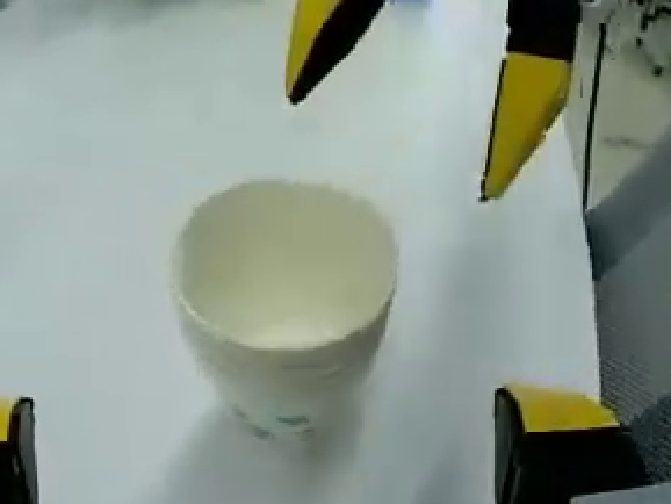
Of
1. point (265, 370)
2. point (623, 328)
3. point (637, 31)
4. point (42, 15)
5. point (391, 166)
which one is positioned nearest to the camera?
point (265, 370)

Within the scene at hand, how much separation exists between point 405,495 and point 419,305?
11.9 cm

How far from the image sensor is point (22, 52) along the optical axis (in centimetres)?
52.7

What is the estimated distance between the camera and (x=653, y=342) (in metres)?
0.302

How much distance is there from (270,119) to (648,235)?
13.36 inches

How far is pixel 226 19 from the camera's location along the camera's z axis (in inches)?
23.77

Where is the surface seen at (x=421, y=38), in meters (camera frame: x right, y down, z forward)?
(0.118, -0.269, 0.585)

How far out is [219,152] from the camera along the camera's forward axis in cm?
39.1

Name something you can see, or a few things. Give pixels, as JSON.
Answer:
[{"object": "white paper cup", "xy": [286, 300]}]

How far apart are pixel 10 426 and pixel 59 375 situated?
18.3cm

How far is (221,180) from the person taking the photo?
14.45 inches

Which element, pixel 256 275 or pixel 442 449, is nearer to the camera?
pixel 256 275

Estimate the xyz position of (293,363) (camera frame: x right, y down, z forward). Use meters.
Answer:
(-0.012, 0.034, 0.148)

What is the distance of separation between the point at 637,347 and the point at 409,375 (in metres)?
0.187

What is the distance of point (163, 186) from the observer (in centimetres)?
35.6

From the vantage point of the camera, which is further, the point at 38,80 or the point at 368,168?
the point at 38,80

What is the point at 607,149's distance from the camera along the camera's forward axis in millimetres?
1795

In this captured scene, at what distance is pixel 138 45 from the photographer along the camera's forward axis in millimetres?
540
